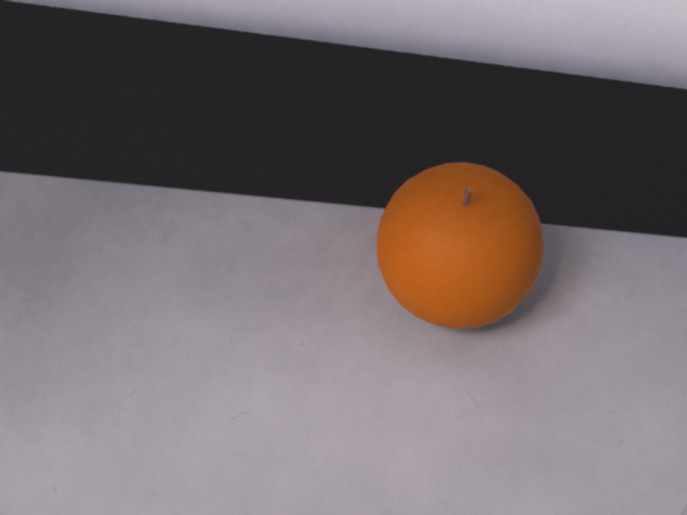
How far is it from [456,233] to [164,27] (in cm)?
118.7

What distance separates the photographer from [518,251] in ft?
1.918

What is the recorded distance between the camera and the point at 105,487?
588 mm

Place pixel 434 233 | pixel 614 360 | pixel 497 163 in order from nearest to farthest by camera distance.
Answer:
pixel 434 233, pixel 614 360, pixel 497 163

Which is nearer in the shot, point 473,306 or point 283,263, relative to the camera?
point 473,306

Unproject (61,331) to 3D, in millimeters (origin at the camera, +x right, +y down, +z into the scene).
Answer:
(-112, 30, 621)

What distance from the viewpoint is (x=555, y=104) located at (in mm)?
1670

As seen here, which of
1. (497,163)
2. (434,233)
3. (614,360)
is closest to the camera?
(434,233)

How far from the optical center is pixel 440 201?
1.920 ft

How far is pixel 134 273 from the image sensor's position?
636mm

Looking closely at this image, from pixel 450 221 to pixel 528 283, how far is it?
0.136 feet

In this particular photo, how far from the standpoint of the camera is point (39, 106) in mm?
1659

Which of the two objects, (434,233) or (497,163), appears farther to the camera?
(497,163)

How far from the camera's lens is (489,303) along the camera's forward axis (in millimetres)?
588

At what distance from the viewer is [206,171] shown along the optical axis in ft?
5.313

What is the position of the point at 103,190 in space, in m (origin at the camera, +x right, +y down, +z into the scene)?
(-0.101, -0.028, 0.656)

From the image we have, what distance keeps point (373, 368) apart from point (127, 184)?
0.438ft

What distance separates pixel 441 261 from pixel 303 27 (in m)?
0.285

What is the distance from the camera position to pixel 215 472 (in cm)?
59.2

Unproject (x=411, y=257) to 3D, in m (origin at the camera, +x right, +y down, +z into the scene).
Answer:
(0.026, 0.000, 0.584)

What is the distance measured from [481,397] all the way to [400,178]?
101.9cm
